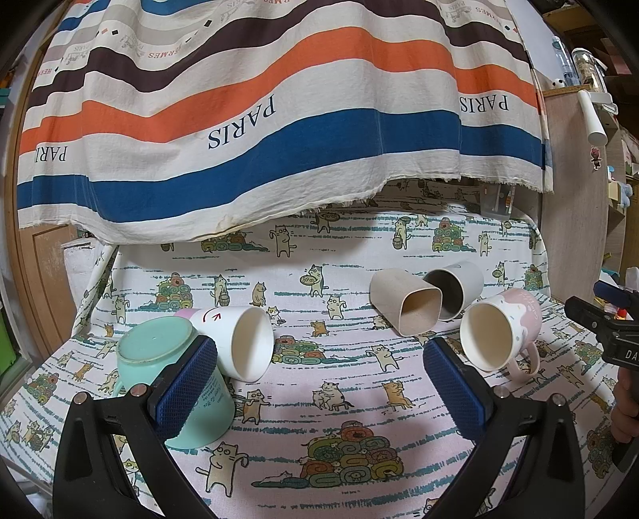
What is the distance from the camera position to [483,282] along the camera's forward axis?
36.7cm

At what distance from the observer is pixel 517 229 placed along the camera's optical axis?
0.419m

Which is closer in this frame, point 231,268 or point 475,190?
point 231,268

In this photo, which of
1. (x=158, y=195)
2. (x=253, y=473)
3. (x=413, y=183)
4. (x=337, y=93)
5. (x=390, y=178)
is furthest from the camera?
(x=413, y=183)

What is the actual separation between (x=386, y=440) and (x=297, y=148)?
30.3cm

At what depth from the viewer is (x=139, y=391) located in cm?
6.2

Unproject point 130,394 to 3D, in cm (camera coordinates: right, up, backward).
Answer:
(-6.7, -4.6, -6.0)

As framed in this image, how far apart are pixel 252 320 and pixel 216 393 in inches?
4.12

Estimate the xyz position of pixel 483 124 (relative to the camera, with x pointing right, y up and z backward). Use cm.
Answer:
(33.6, 28.9, -35.2)

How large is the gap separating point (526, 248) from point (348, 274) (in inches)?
18.05

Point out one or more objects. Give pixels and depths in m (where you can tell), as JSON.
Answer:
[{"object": "grey cup", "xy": [459, 287]}, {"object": "mint green cup", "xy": [159, 351], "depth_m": 0.138}, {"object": "striped cloth", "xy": [259, 119], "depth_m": 0.278}, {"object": "cat-print cloth", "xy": [319, 419], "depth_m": 0.187}, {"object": "pink mug", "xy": [503, 327], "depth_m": 0.222}, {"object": "white cup", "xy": [239, 339]}]

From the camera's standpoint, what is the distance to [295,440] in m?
0.164

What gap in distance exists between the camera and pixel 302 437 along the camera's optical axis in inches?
6.58

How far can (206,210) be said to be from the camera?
29.7 centimetres

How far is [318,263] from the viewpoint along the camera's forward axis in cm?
39.5

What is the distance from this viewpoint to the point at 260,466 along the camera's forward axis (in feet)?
0.449

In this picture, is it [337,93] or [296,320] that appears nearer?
[337,93]

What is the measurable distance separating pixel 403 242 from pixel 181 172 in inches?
14.68
